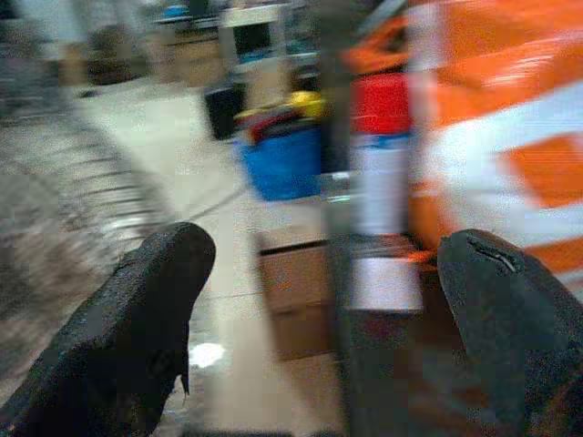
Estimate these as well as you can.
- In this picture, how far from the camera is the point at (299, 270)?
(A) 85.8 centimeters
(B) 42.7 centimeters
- (A)
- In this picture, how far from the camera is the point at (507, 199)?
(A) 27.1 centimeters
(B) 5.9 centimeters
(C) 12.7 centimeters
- (A)
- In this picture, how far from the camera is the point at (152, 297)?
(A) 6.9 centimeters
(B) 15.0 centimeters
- (A)
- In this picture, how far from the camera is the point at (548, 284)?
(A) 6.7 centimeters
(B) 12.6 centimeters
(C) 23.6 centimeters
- (A)
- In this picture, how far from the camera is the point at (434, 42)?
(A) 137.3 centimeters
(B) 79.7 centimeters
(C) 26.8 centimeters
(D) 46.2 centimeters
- (C)
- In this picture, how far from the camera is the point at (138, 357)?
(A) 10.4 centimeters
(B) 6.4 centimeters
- (B)
